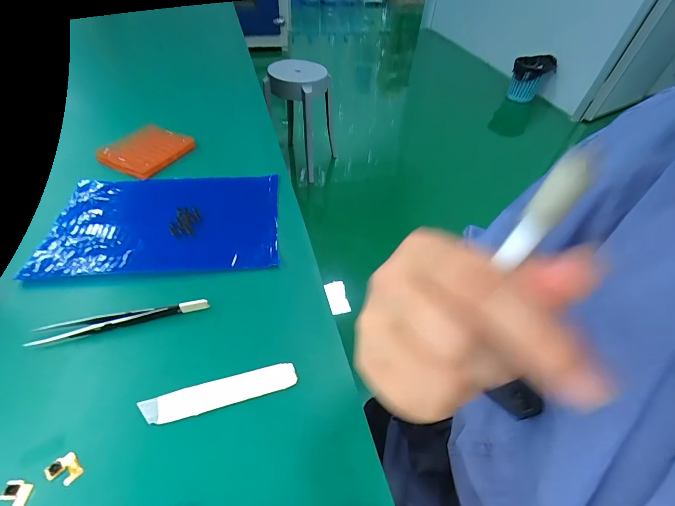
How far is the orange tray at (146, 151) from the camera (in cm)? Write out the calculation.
Edge pixels: (96, 158), (195, 144)
True span across the view ≈ 12.9 cm
Apparent span = √((195 − 96)² + (158 − 144)²) = 100 px
Focal length ≈ 320 px
Distance from the camera = focal length × true span / apparent span = 320 × 12.9 / 100 = 41.3 cm
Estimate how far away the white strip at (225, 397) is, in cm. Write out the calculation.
Edge pixels: (142, 414), (296, 374)
True span across the view ≈ 11.2 cm
Apparent span = √((296 − 142)² + (414 − 374)²) = 159 px
Distance from the camera = focal length × true span / apparent span = 320 × 11.2 / 159 = 22.5 cm
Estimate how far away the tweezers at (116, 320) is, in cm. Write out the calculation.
Edge pixels: (23, 344), (209, 303)
True span across the view ≈ 15.0 cm
Apparent span = √((209 − 23)² + (344 − 303)²) = 190 px
Distance from the camera = focal length × true span / apparent span = 320 × 15.0 / 190 = 25.3 cm
